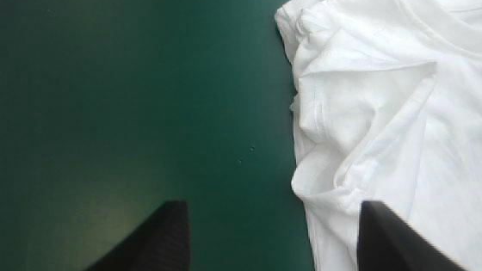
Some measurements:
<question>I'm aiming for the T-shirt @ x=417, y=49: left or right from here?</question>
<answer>right</answer>
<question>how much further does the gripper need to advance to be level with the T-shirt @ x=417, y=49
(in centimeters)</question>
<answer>About 22.8 cm.</answer>
